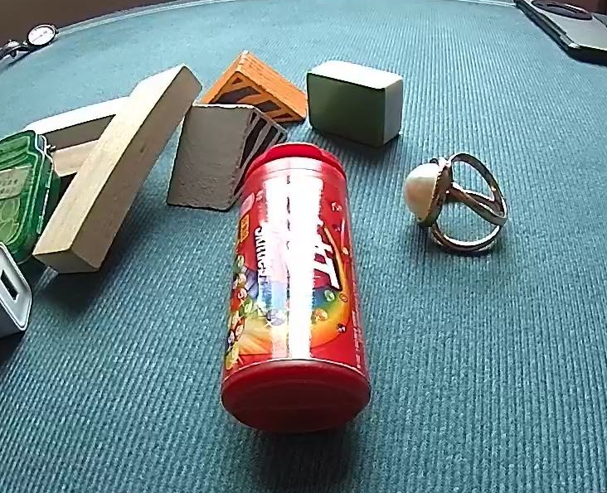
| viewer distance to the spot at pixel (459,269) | 6 inches |
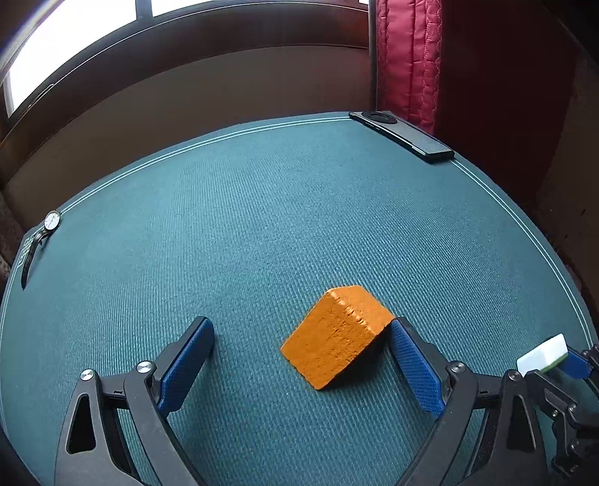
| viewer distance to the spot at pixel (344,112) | 13 inches |
